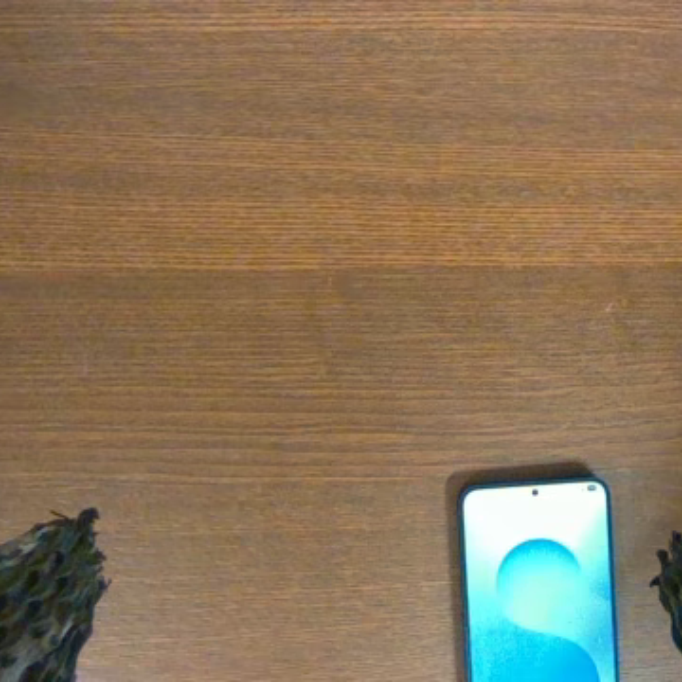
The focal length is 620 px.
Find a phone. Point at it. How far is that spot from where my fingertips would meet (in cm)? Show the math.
Where the fingertips would meet: at (386, 560), depth: about 9.5 cm
Phone: at (533, 523), depth: about 30.0 cm
Ahead = object depth - fingertip depth = 30.0 - 9.5 = 20.5 cm
Right of the fingertips: about 6.9 cm
Down from the fingertips: about 5.5 cm
Total distance = sqrt(ahead^2 + right^2 + down^2) = sqrt(20.5^2 + 6.9^2 + 5.5^2) = 22.3 cm
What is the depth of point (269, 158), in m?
0.30
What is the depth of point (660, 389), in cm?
31.7
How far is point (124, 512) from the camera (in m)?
0.29
